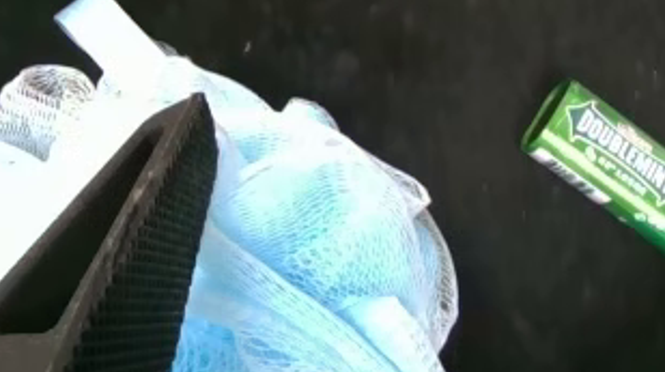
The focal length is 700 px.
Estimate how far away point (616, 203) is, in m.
0.245
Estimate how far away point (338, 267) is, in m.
0.136
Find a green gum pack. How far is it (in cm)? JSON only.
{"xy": [584, 140], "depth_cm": 24.1}
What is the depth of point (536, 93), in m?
0.257
